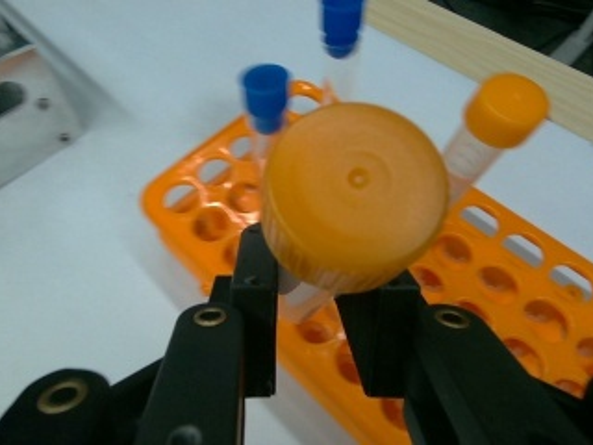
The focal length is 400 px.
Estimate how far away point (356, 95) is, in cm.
30.0
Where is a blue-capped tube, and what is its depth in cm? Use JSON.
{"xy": [336, 60], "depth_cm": 15.7}
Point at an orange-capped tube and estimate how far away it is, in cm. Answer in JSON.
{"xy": [508, 106], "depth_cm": 11.4}
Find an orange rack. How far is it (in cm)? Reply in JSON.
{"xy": [573, 321], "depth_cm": 16.6}
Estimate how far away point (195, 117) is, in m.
0.295
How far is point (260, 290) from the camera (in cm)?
7.5
